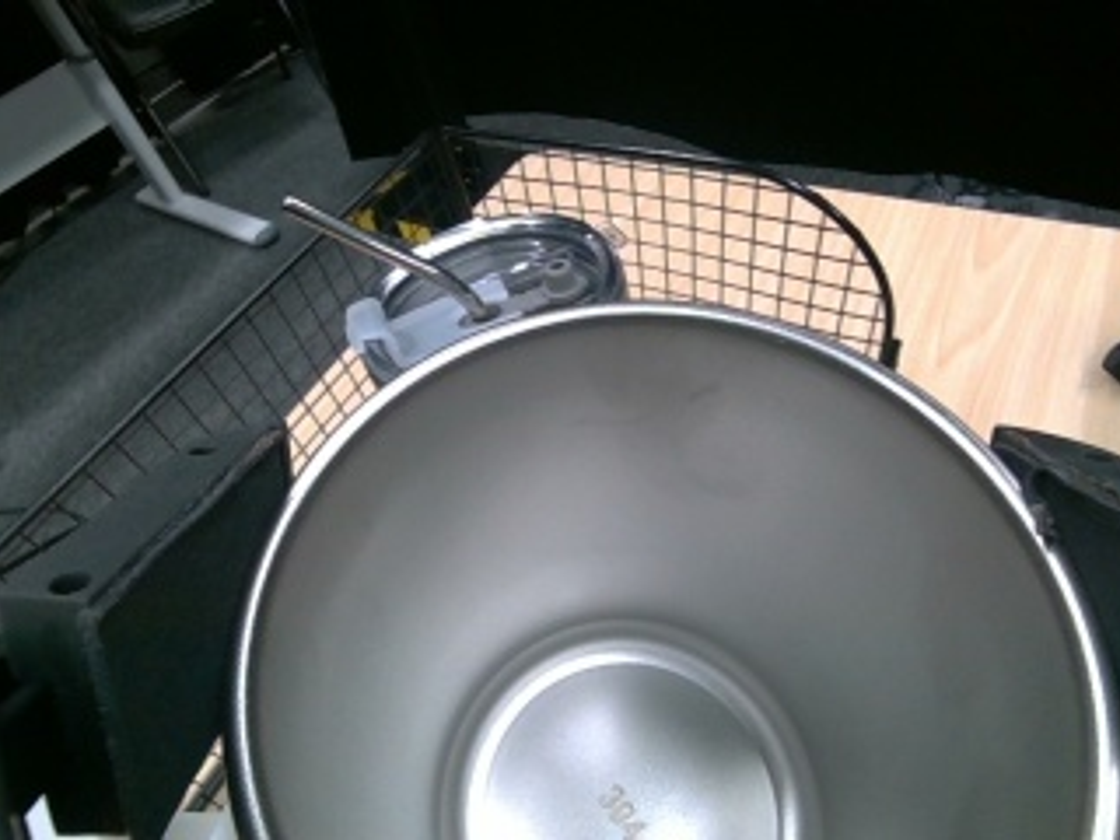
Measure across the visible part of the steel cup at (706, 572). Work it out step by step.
Real size ≈ 8.4 cm
Edges: (257, 572), (1069, 572)
Apparent size = 1069 − 257 = 812 px
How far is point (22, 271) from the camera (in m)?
1.778
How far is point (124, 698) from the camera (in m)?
0.061
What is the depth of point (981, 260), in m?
0.455
